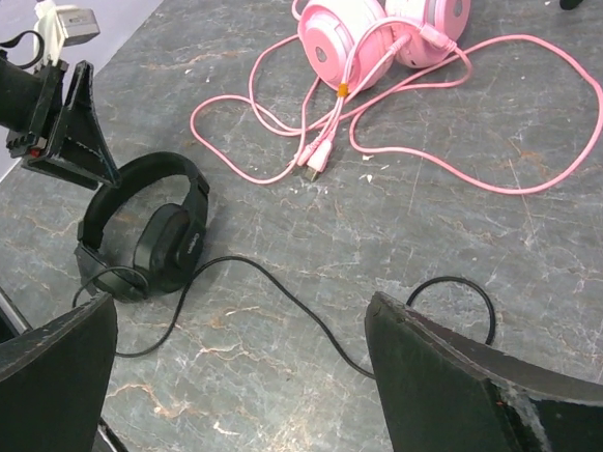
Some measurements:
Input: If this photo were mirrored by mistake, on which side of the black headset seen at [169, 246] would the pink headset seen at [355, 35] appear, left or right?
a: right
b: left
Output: b
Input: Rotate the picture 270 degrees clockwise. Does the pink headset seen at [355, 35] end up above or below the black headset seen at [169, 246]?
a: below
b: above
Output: b
